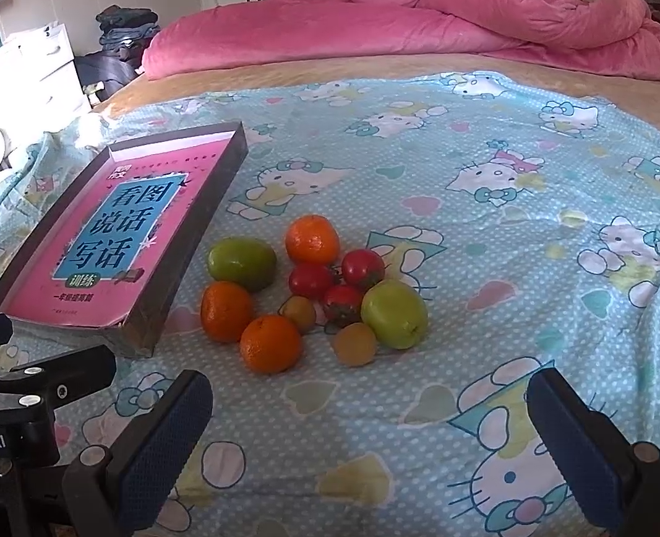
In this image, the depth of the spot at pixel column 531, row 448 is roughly 166 mm.
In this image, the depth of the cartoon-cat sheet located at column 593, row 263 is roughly 248 mm.
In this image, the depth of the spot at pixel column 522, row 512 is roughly 149 mm.
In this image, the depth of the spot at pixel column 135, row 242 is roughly 337 mm.
